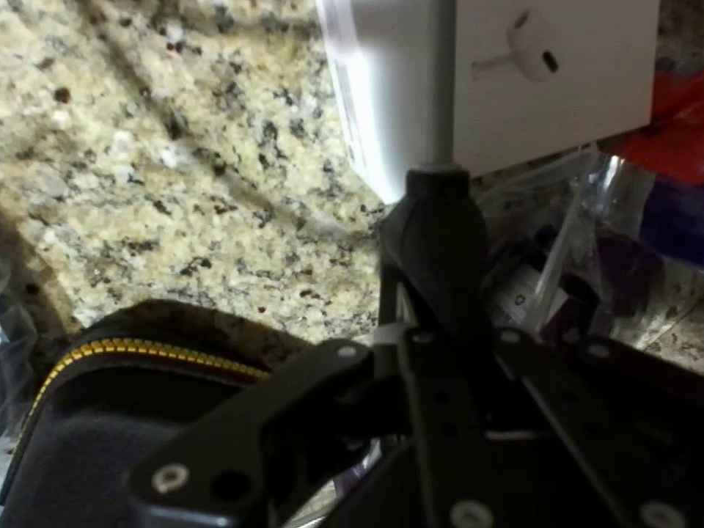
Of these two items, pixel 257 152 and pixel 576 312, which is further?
pixel 576 312

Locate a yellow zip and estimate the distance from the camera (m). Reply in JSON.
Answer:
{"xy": [111, 439], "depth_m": 0.177}

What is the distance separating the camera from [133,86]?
185mm

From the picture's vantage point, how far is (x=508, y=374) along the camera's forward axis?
4.68 inches

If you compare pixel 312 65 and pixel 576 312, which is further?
pixel 576 312

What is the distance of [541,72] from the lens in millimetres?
169

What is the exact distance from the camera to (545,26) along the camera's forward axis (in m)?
0.164

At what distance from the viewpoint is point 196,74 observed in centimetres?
18.9

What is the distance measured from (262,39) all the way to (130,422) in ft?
0.457

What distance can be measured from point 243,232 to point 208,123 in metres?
0.046

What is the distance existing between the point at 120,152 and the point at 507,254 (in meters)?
0.169

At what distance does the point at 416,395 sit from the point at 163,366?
123 mm

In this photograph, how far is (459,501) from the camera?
7.1 cm

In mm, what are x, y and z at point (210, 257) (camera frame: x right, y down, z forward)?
(-59, -3, 220)

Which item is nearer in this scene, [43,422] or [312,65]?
[43,422]

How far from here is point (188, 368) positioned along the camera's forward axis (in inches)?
7.71

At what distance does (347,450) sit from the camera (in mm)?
128

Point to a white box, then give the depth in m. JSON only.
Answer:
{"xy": [551, 88], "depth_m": 0.173}

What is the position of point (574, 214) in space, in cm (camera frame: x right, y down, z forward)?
(9.5, -2.1, 23.3)
